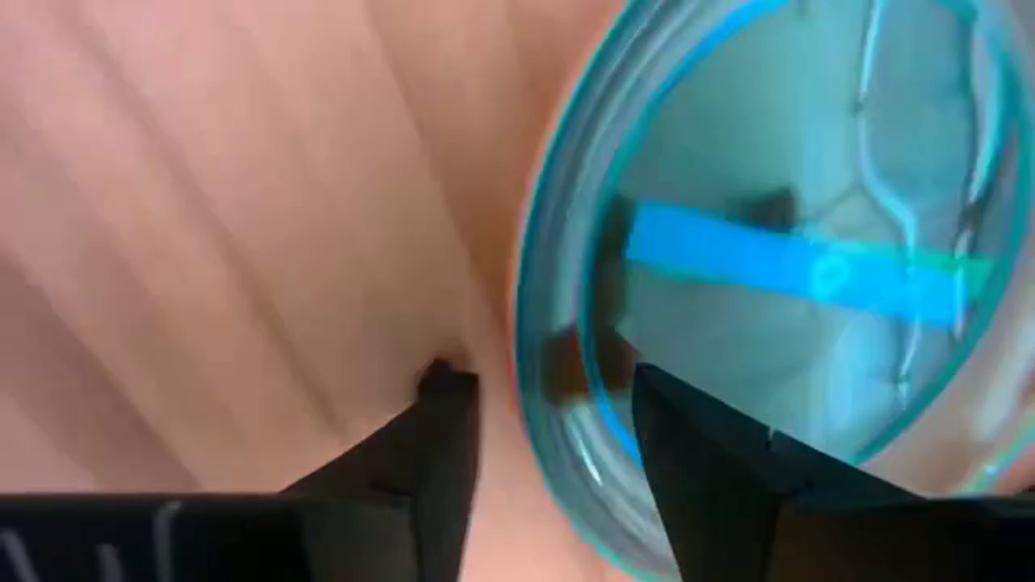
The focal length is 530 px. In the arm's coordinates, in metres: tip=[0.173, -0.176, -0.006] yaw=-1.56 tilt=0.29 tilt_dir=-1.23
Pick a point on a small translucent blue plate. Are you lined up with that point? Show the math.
Small translucent blue plate: pixel (777, 193)
Going straight down, the gripper lands at: (556, 374)
Error right in the picture ≈ 0.048 m
Error up in the picture ≈ 0.037 m
Picture right, in the arm's axes = (cos(yaw), sin(yaw)) = (cos(-1.56), sin(-1.56)) = (0.011, -1.000)
Picture up, in the arm's axes = (-sin(yaw), cos(yaw)) = (1.000, 0.011)
Move = error right · picture right + error up · picture up = 0.048 · (0.011, -1.000) + 0.037 · (1.000, 0.011) = (0.038, -0.048) m
New position = tip + move = (0.173, -0.176) + (0.038, -0.048) = (0.211, -0.224) m
Distance to move = √(0.038² + (-0.048)²) = 0.061 m
Lined up (within 0.02 m)? 0.061 ≥ 0.02, so no
